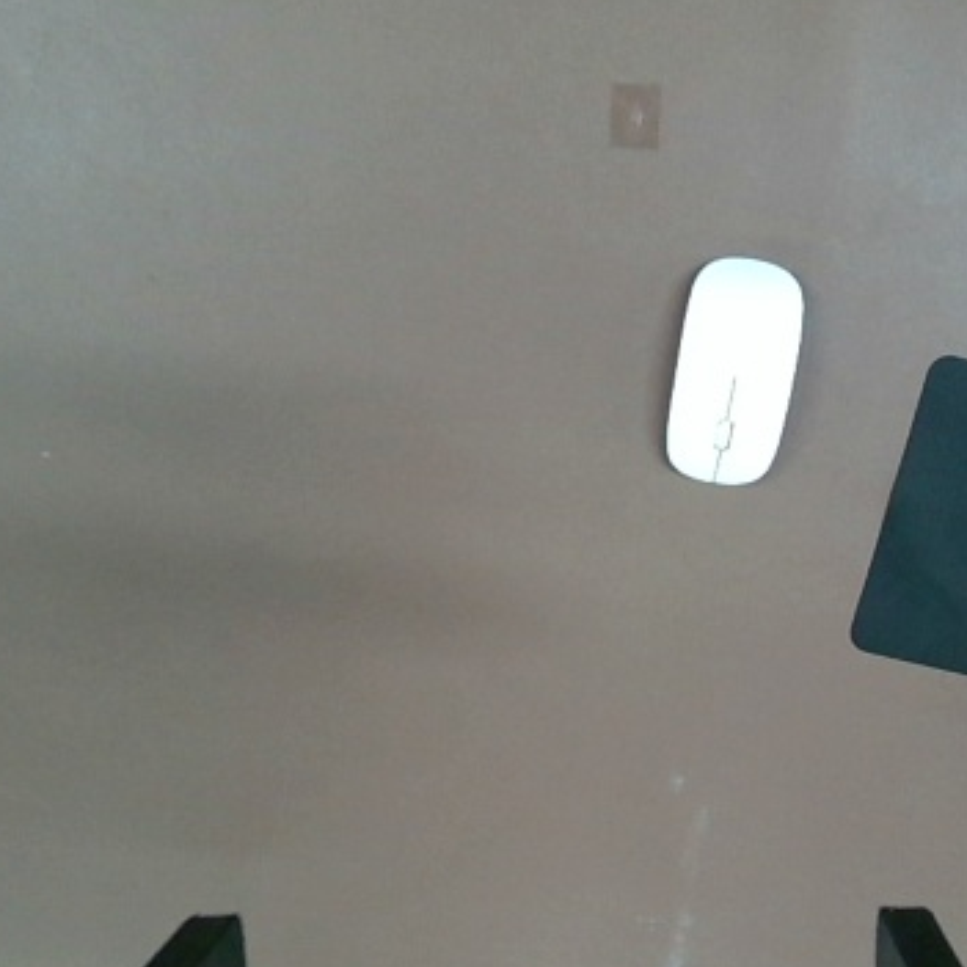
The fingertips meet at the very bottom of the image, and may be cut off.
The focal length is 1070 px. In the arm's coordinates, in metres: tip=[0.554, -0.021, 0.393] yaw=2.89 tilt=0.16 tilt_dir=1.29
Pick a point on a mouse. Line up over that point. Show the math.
Mouse: at (745, 307)
Where the gripper would land: (616, 460)
Error right in the picture ≈ 0.065 m
Error up in the picture ≈ 0.078 m
Picture right, in the arm's axes = (cos(yaw), sin(yaw)) = (cos(2.89), sin(2.89)) = (-0.969, 0.249)
Picture up, in the arm's axes = (-sin(yaw), cos(yaw)) = (-0.249, -0.969)
Move = error right × picture right + error up × picture up = 0.065 × (-0.969, 0.249) + 0.078 × (-0.249, -0.969) = (-0.082, -0.059) m
Goal = tip + move = (0.554, -0.021) + (-0.082, -0.059) = (0.472, -0.080) m
Length of the move = √((-0.082)² + (-0.059)²) = 0.101 m
Lined up already (within 0.02 m)? 0.101 ≥ 0.02, so no
